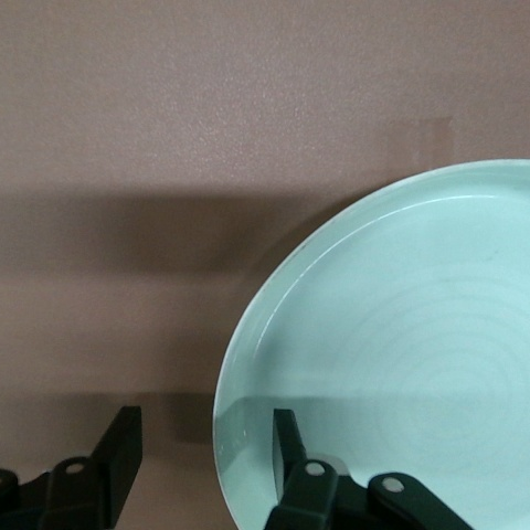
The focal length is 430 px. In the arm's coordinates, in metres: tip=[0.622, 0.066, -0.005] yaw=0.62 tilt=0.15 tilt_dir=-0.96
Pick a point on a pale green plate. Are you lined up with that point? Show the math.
Pale green plate: at (417, 331)
Spot straight below the gripper: (206, 427)
Error right in the picture ≈ 0.080 m
Error up in the picture ≈ 0.038 m
Picture right, in the arm's axes = (cos(yaw), sin(yaw)) = (cos(0.62), sin(0.62)) = (0.814, 0.581)
Picture up, in the arm's axes = (-sin(yaw), cos(yaw)) = (-0.581, 0.814)
Move = error right · picture right + error up · picture up = 0.080 · (0.814, 0.581) + 0.038 · (-0.581, 0.814) = (0.043, 0.077) m
Goal = tip + move = (0.622, 0.066) + (0.043, 0.077) = (0.665, 0.143) m
Length of the move = √(0.043² + 0.077²) = 0.088 m
Lined up (within 0.02 m)? 0.088 ≥ 0.02, so no
